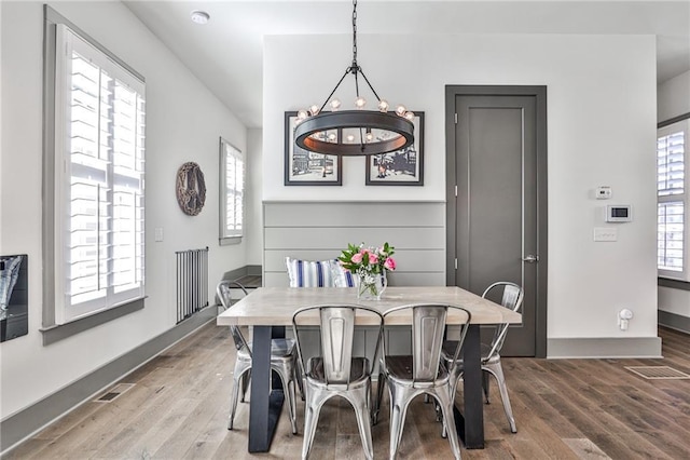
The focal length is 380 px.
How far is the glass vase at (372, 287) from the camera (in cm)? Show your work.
Opposite edges: (355, 285), (387, 285)
Actual span ≈ 21.5 cm
Apparent span = 387 − 355 = 32 px
Depth = focal length × actual span / apparent span = 380 × 21.5 / 32 = 255.3 cm
